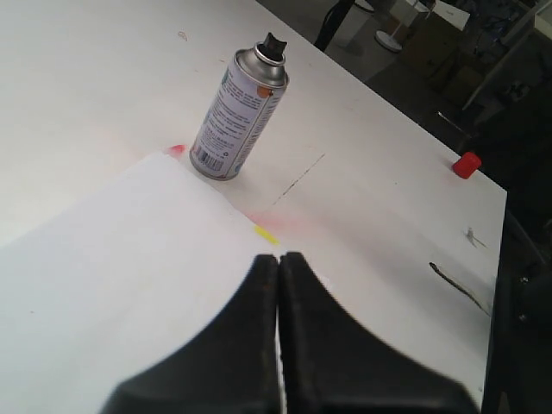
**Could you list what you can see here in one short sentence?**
There is a white table with a spray can, a white sheet, a small red object and a thin dark stick-like item on it, with a dark gripper in front.

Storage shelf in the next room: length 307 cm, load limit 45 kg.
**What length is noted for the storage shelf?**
307 cm

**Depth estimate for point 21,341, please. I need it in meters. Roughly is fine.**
0.28

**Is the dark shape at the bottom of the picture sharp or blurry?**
It's blurry.

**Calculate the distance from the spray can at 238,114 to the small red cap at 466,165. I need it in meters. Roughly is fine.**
0.50

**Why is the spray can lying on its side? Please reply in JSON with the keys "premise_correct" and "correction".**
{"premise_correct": false, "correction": "The spray can is standing upright on its base."}

